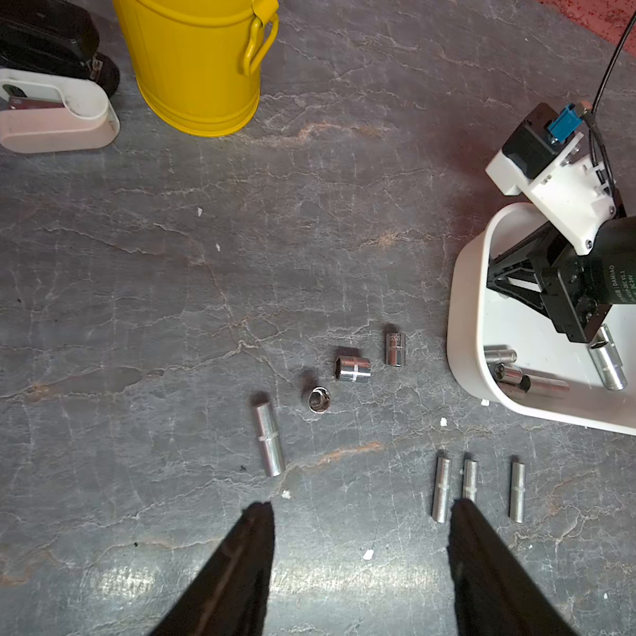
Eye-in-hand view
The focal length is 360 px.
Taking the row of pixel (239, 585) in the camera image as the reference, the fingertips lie above it.
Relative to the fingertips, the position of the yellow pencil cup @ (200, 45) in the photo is higher.
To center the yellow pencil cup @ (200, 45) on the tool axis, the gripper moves 9 centimetres to the left and 13 centimetres up.
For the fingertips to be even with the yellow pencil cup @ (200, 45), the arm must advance 19 centimetres.
